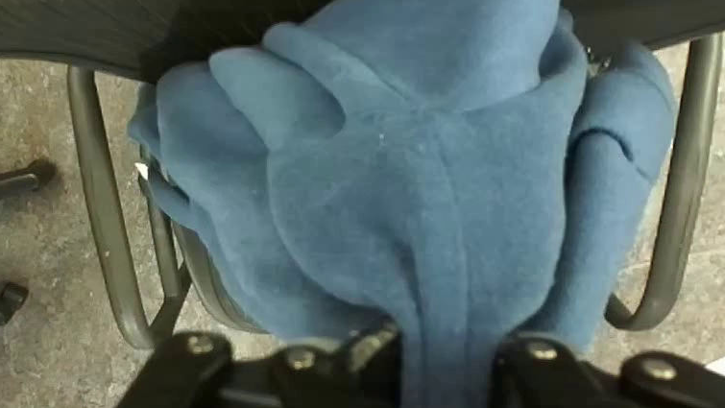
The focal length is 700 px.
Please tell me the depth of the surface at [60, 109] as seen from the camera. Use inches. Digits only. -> 51.0
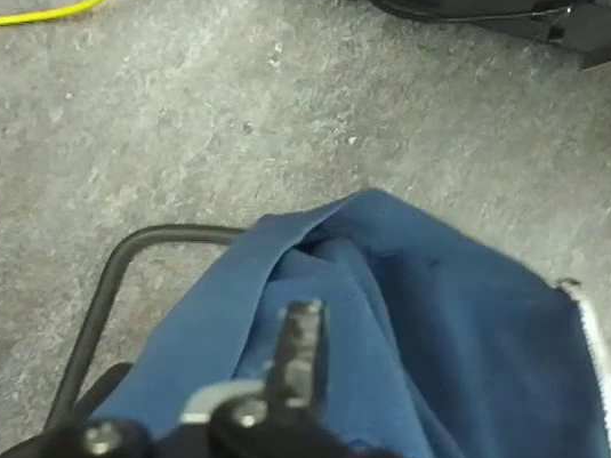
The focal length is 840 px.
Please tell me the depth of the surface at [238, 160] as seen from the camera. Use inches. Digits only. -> 49.6
